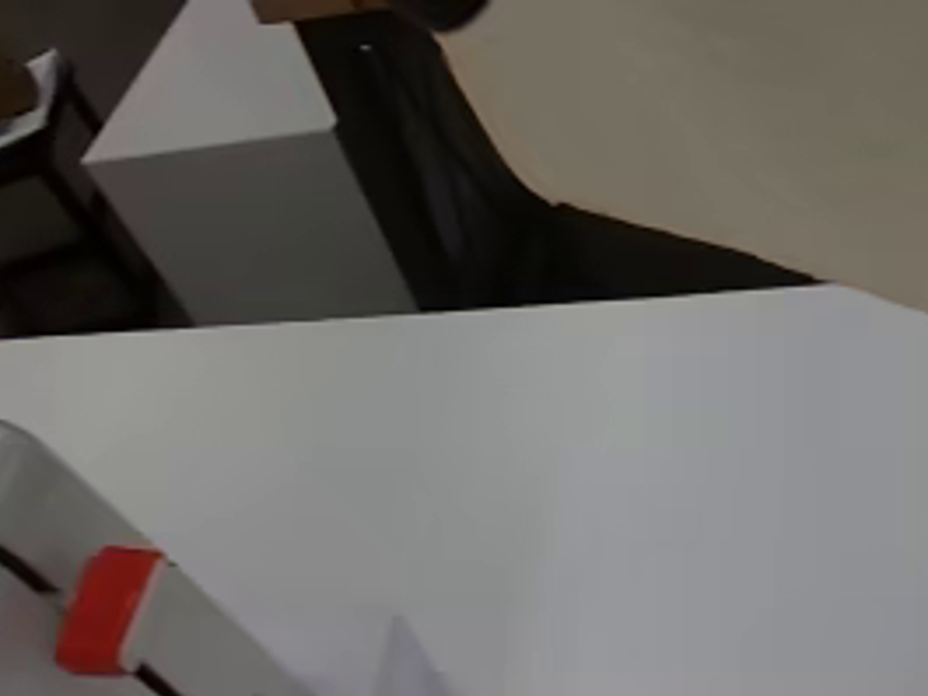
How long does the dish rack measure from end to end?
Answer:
I don't see a dish rack.
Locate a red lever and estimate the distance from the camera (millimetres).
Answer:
106,610, 283 mm
